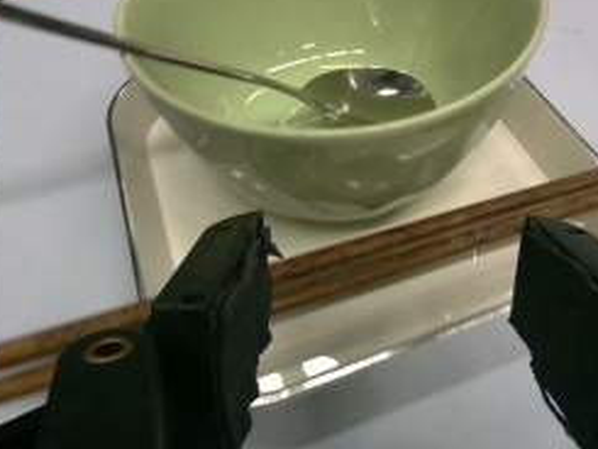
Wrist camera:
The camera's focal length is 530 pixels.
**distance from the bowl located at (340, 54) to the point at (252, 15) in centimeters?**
Roughly 3.7cm in a straight line.

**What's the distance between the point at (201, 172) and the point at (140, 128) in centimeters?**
It comes to 3.3cm.

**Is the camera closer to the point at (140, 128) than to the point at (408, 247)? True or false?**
False.

